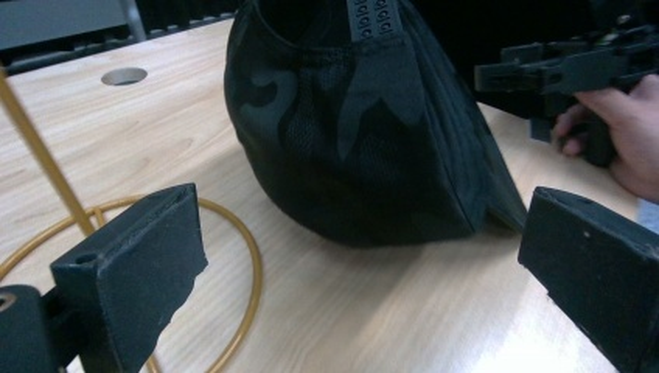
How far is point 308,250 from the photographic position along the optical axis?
0.23 m

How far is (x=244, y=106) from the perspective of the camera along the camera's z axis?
156mm

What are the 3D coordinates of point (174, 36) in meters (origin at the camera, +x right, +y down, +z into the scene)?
(-0.234, -0.227, 0.506)

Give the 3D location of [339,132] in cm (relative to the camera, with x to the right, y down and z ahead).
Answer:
(0.4, -2.2, 13.8)

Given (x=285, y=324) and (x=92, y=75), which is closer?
(x=285, y=324)

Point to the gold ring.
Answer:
(233, 257)

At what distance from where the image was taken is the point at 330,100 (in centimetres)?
13.7

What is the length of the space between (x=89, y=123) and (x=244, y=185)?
18.6 centimetres

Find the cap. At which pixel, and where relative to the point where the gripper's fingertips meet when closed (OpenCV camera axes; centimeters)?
(366,140), offset (0.5, -2.6, 2.3)

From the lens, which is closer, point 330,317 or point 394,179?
point 394,179

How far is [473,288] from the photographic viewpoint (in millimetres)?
215

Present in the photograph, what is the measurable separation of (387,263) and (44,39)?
1.80m

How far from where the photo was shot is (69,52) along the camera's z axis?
6.036ft

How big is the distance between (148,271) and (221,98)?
339mm

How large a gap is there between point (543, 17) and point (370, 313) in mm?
407

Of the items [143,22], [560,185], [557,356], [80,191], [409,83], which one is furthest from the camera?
[143,22]

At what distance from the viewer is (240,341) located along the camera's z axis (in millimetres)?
183

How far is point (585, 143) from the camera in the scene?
322mm

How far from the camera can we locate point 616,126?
273mm
